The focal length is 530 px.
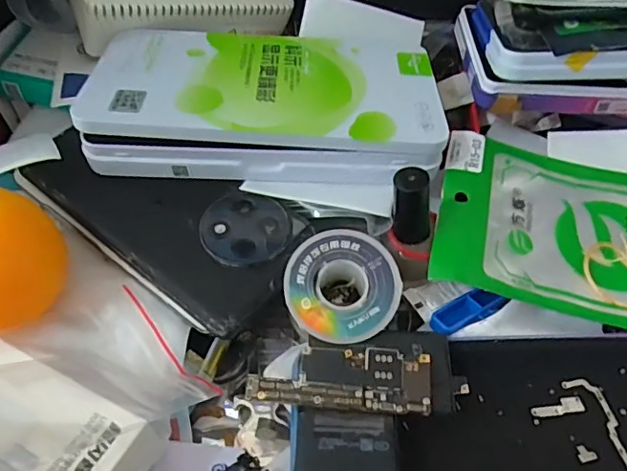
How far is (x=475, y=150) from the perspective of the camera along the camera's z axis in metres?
0.294

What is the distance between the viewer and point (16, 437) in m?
0.195

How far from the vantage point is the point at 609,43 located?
27.6 centimetres

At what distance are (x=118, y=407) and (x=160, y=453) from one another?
32mm

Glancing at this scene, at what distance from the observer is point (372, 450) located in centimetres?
21.5

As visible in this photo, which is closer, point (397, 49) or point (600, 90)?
point (600, 90)

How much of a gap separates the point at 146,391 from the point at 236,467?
0.165 feet

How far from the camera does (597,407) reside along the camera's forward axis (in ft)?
0.770

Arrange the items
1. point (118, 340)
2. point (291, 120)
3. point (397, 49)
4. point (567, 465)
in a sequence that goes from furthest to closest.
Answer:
point (397, 49) > point (291, 120) > point (118, 340) > point (567, 465)

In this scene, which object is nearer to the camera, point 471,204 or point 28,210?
point 28,210

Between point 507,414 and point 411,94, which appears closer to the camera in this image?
point 507,414

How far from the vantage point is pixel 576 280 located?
0.260m

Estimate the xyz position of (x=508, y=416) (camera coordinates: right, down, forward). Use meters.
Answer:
(0.086, 0.080, 0.235)

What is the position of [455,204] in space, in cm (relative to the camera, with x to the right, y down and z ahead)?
(7.4, -1.6, 27.6)

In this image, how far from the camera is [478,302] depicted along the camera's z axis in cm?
26.7

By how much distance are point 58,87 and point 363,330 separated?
237 millimetres

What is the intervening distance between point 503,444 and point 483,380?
0.028m

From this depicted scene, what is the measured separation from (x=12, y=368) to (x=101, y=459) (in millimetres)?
57

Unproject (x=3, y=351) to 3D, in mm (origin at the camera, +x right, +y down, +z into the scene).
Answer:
(-129, 48, 222)

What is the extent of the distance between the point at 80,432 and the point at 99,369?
0.114ft

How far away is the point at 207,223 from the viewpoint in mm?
267

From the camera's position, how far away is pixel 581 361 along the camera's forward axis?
0.249 meters

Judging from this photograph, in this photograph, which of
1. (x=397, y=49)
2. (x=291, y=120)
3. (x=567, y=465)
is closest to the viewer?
(x=567, y=465)
